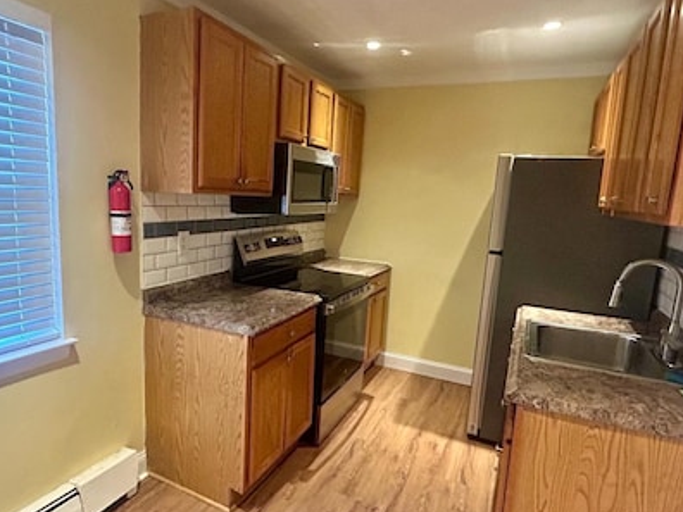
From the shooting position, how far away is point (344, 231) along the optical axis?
4.09 meters

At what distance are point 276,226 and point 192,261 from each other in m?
1.01

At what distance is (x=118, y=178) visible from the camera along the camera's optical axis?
6.16 ft

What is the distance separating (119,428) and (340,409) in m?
1.40

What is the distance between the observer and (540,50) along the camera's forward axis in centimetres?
299

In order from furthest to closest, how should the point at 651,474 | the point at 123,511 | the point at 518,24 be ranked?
the point at 518,24 → the point at 123,511 → the point at 651,474

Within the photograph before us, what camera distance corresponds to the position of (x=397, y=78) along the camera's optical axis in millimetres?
3701

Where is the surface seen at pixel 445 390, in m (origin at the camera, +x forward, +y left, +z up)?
(3.66, -0.80, -1.06)

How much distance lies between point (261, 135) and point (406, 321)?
218cm

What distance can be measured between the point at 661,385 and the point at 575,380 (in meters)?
0.27

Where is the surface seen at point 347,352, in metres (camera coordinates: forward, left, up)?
(3.08, -0.02, -0.66)

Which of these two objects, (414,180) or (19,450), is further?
(414,180)

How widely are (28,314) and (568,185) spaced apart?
106 inches

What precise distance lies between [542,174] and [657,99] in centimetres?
115

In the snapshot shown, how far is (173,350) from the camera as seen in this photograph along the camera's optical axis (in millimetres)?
2096

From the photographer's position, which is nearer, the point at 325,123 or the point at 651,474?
the point at 651,474

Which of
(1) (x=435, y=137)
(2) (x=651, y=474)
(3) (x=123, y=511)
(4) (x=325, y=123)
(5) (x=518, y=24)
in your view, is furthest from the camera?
(1) (x=435, y=137)

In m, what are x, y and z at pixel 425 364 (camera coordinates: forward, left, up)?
(3.90, -0.68, -0.92)

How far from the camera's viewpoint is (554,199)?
8.67 feet

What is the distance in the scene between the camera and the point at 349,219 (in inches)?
160

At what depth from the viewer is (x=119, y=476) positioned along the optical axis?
6.46 feet

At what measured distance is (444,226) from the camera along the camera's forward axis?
148 inches
